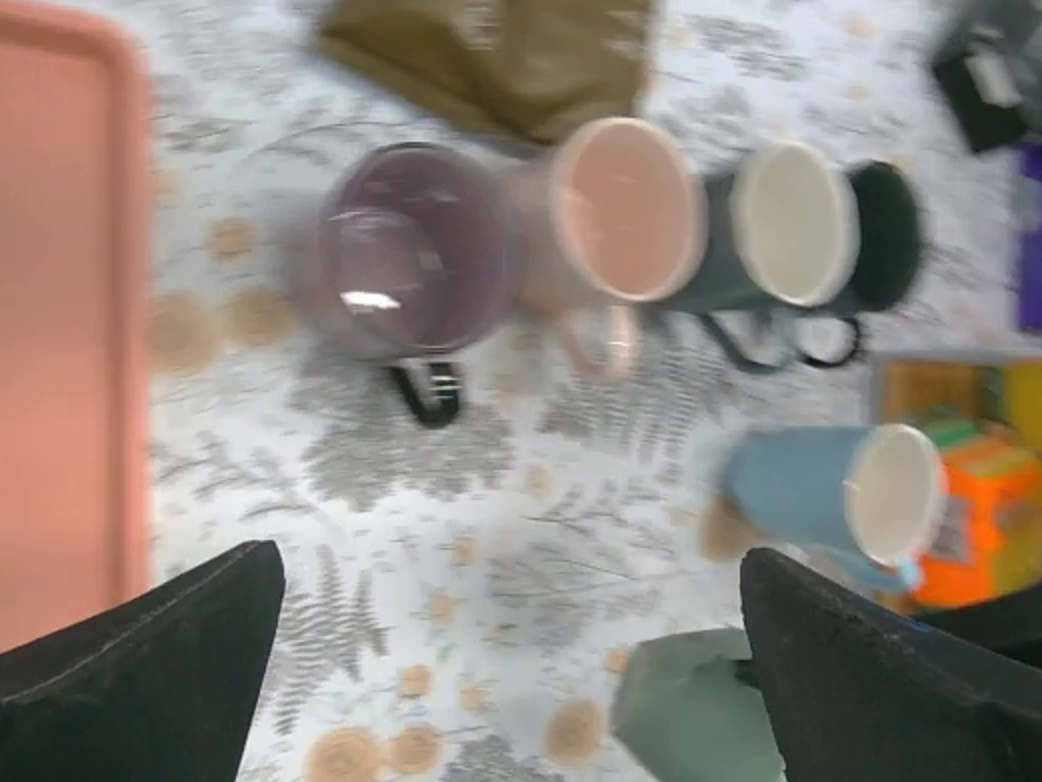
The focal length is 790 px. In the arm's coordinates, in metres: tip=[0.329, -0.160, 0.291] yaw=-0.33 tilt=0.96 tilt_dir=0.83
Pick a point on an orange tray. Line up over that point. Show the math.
Orange tray: at (19, 97)
Spot straight below the gripper: (240, 491)
Offset right in the picture ≈ -0.092 m
Offset up in the picture ≈ 0.167 m
Picture right, in the arm's axes = (cos(yaw), sin(yaw)) = (cos(-0.33), sin(-0.33)) = (0.946, -0.324)
Picture up, in the arm's axes = (-sin(yaw), cos(yaw)) = (0.324, 0.946)
Move = offset right × picture right + offset up × picture up = -0.092 × (0.946, -0.324) + 0.167 × (0.324, 0.946) = (-0.033, 0.188) m
Goal = tip + move = (0.329, -0.160) + (-0.033, 0.188) = (0.296, 0.028) m
Length of the move = √((-0.033)² + 0.188²) = 0.191 m
Lined up to begin with (within 0.02 m)? 0.191 ≥ 0.02, so no
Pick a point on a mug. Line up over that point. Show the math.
Mug: at (841, 467)
Spot straight below the gripper: (240, 491)
Offset right in the picture ≈ 0.308 m
Offset up in the picture ≈ 0.012 m
Picture right, in the arm's axes = (cos(yaw), sin(yaw)) = (cos(-0.33), sin(-0.33)) = (0.946, -0.324)
Picture up, in the arm's axes = (-sin(yaw), cos(yaw)) = (0.324, 0.946)
Move = offset right × picture right + offset up × picture up = 0.308 × (0.946, -0.324) + 0.012 × (0.324, 0.946) = (0.295, -0.088) m
Goal = tip + move = (0.329, -0.160) + (0.295, -0.088) = (0.624, -0.248) m
Length of the move = √(0.295² + (-0.088)²) = 0.308 m
Lined up to begin with (within 0.02 m)? 0.308 ≥ 0.02, so no
